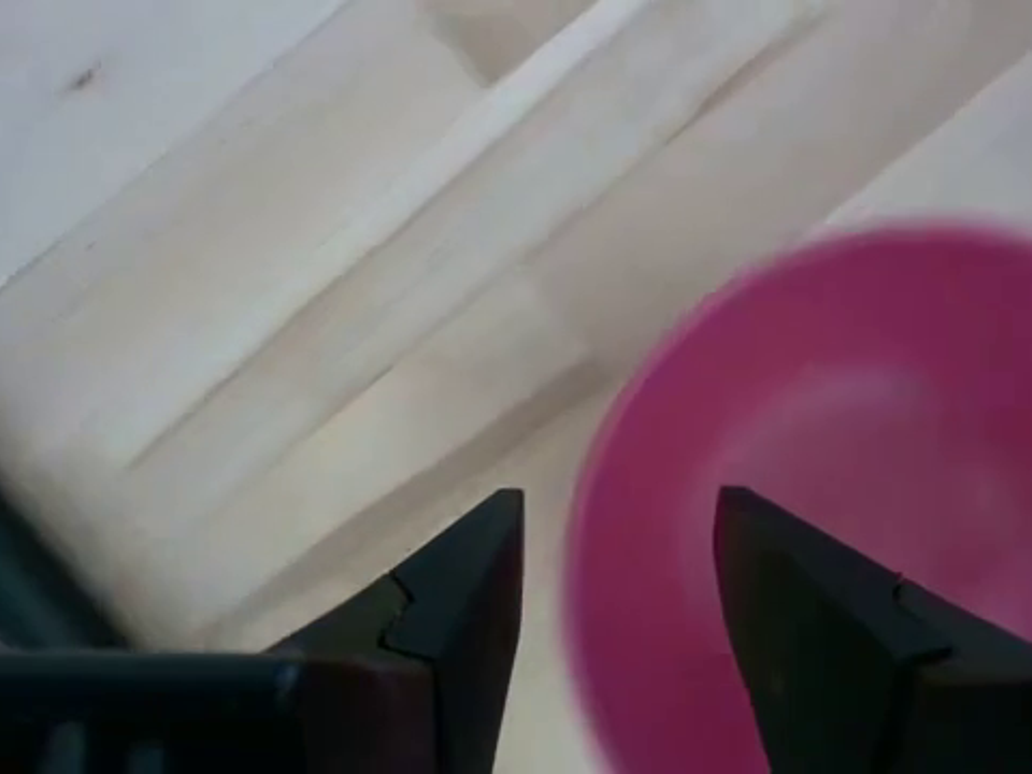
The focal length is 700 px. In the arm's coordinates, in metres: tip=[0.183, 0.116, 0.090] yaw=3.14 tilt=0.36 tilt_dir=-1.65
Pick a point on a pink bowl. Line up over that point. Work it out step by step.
Pink bowl: pixel (923, 379)
Spot straight below the gripper: (597, 485)
Error right in the image ~ 0.091 m
Error up in the image ~ 0.022 m
Image right, in the arm's axes = (cos(yaw), sin(yaw)) = (cos(3.14), sin(3.14)) = (-1.000, 0.002)
Image up, in the arm's axes = (-sin(yaw), cos(yaw)) = (-0.002, -1.000)
Move = error right * image right + error up * image up = 0.091 * (-1.000, 0.002) + 0.022 * (-0.002, -1.000) = (-0.091, -0.022) m
Goal = tip + move = (0.183, 0.116) + (-0.091, -0.022) = (0.092, 0.094) m
Length of the move = sqrt((-0.091)**2 + (-0.022)**2) = 0.094 m
Lined up before the move (within 0.02 m)? 0.094 >= 0.02, so no
